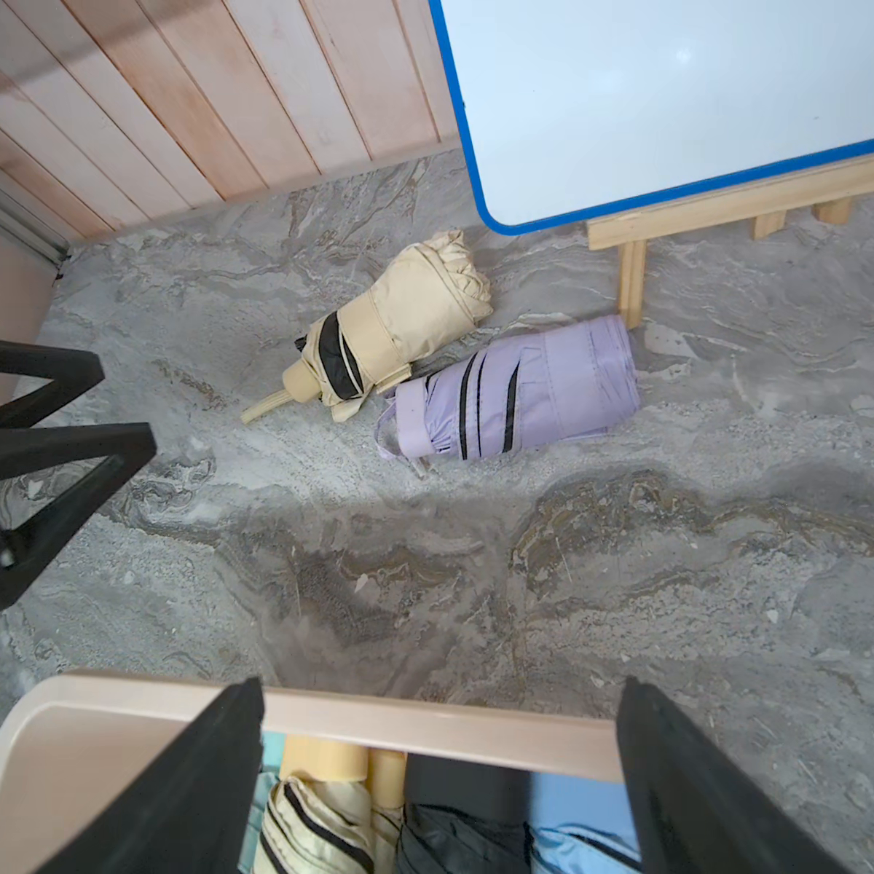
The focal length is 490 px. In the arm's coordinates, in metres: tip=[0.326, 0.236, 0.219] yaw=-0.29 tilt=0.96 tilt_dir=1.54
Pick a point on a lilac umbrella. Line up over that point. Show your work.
Lilac umbrella: at (547, 387)
Where the gripper would land: (578, 694)
Gap right in the image ≈ 0.005 m (measured in the arm's xy plane; from this camera angle, the point appears left of the landing spot)
Gap up in the image ≈ 0.158 m
Image right, in the arm's axes = (cos(yaw), sin(yaw)) = (cos(-0.29), sin(-0.29)) = (0.958, -0.286)
Image up, in the arm's axes = (-sin(yaw), cos(yaw)) = (0.286, 0.958)
Move = gap right × image right + gap up × image up = 0.005 × (0.958, -0.286) + 0.158 × (0.286, 0.958) = (0.050, 0.150) m
Goal = tip + move = (0.326, 0.236) + (0.050, 0.150) = (0.376, 0.386) m
Length of the move = √(0.050² + 0.150²) = 0.158 m
Lined up already (within 0.02 m)? 0.158 ≥ 0.02, so no
